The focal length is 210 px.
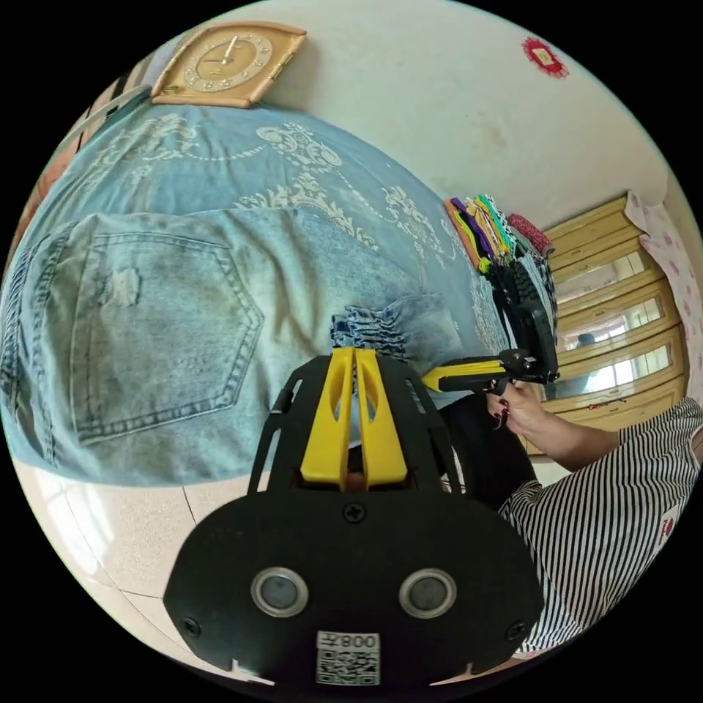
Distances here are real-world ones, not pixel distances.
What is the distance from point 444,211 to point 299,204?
3.040 feet

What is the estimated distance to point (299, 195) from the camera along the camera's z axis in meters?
0.329

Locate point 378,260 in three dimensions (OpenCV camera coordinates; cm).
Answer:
(4.4, -18.9, 37.6)

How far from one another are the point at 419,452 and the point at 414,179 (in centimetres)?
119.2

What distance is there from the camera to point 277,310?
0.772ft

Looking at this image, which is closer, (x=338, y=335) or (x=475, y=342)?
(x=338, y=335)

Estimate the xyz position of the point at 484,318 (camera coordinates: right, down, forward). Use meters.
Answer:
(0.524, -0.159, 0.745)

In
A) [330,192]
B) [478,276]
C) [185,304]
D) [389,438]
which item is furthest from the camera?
[478,276]

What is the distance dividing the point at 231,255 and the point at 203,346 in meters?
0.115

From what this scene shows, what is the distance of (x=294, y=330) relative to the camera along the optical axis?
9.69 inches

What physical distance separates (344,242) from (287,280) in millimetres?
144

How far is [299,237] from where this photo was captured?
271 mm

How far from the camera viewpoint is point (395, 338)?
31.2 centimetres

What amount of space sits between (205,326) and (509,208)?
1.798 meters

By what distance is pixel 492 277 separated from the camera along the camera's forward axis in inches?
31.19

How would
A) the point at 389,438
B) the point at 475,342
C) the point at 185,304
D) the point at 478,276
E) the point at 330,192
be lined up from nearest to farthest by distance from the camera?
the point at 389,438 < the point at 185,304 < the point at 330,192 < the point at 475,342 < the point at 478,276

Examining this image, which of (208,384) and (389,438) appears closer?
(389,438)

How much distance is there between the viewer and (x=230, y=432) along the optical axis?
18.2 cm

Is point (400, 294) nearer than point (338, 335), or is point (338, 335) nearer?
point (338, 335)

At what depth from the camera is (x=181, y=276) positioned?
16.5 centimetres

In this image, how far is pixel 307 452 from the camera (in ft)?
0.224

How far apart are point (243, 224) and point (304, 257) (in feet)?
0.327

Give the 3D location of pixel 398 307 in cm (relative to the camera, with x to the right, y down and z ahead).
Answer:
(7.2, -8.6, 34.7)
